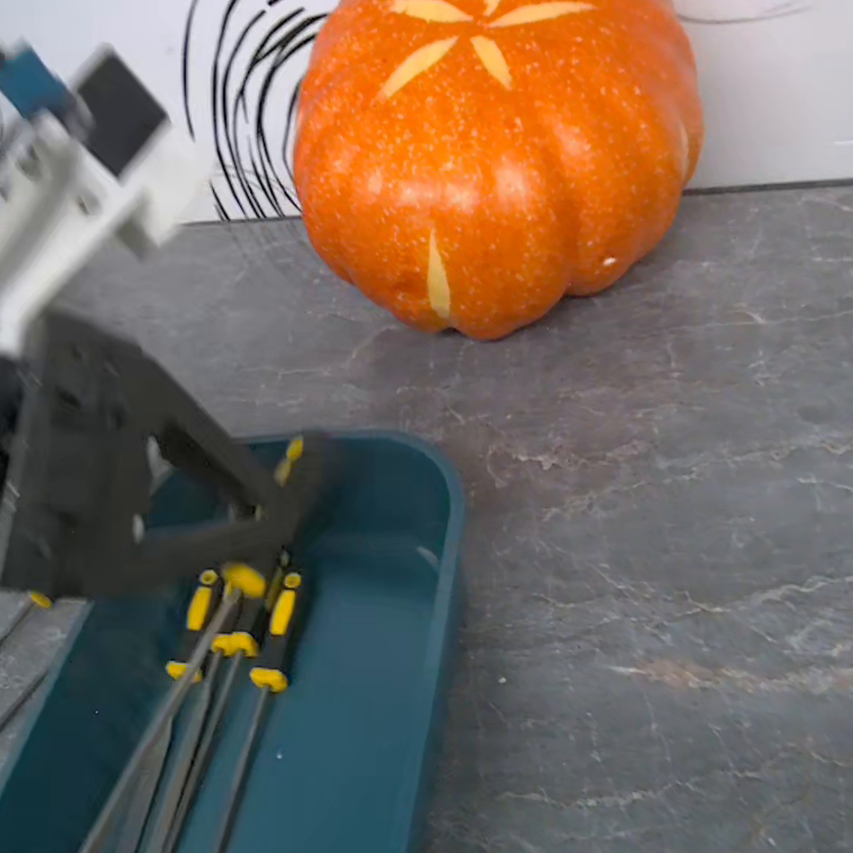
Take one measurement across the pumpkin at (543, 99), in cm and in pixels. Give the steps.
Physical span ≈ 21.2 cm
Opposite edges: (303, 211), (685, 34)
Span in the image = √((685 − 303)² + (211 − 34)²) = 421 px
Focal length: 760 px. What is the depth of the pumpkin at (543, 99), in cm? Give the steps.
Depth = focal length × physical span / span in the image = 760 × 21.2 / 421 = 38.3 cm
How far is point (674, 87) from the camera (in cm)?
38.2
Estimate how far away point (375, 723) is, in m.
0.329
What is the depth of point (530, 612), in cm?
34.2
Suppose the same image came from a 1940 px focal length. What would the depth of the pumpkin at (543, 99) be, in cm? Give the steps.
Depth = focal length × physical span / span in the image = 1940 × 21.2 / 421 = 97.7 cm
